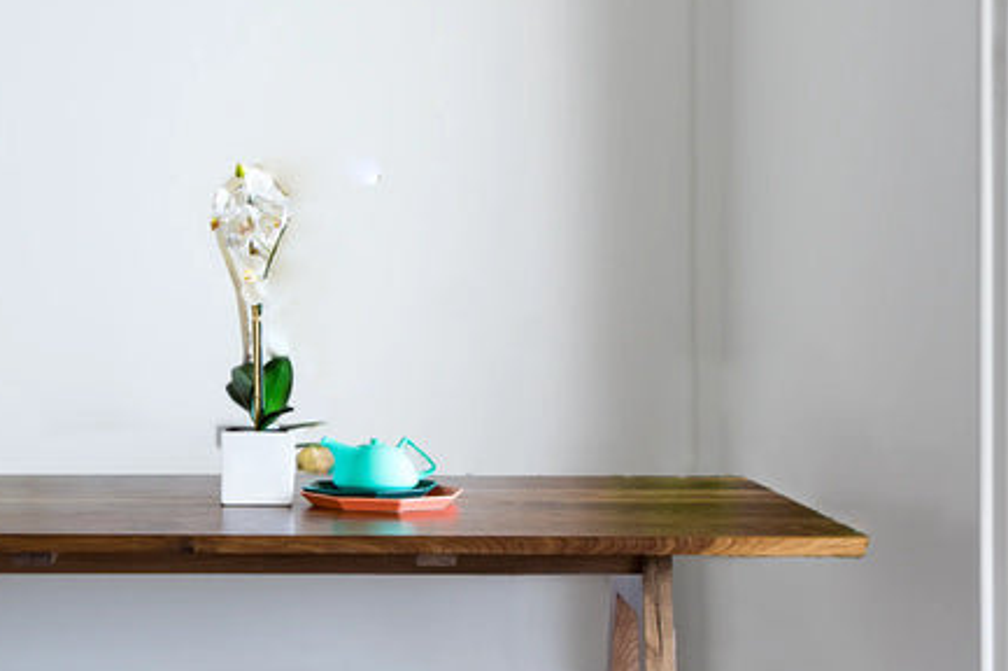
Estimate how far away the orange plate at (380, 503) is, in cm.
307.6
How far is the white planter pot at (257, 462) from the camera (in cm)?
318.8
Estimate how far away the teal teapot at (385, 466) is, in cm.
315.6
